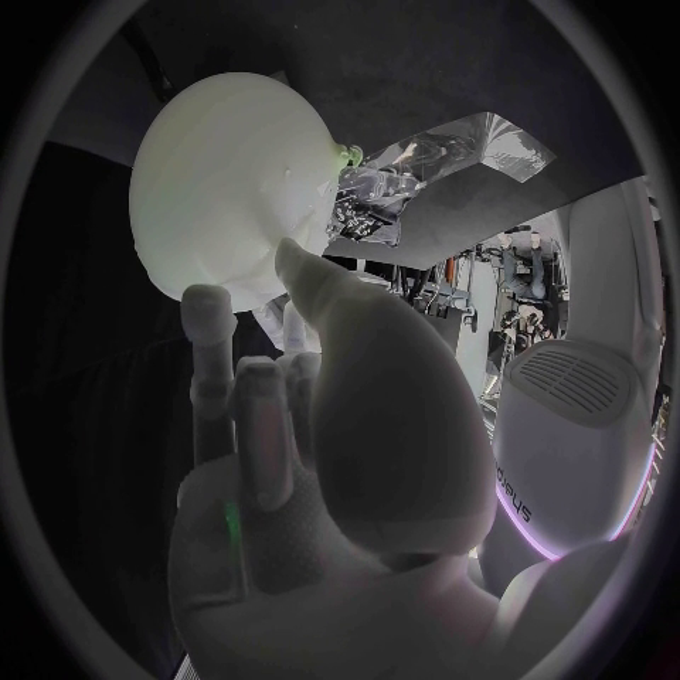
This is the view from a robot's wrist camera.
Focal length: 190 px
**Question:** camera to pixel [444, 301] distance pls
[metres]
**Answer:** 1.39

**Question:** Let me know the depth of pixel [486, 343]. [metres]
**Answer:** 2.43

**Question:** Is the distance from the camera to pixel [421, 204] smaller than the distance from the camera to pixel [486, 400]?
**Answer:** yes

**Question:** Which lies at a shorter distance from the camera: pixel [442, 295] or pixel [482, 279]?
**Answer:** pixel [442, 295]

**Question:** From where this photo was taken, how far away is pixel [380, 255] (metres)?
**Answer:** 0.61

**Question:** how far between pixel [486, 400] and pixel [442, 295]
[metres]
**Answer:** 2.26

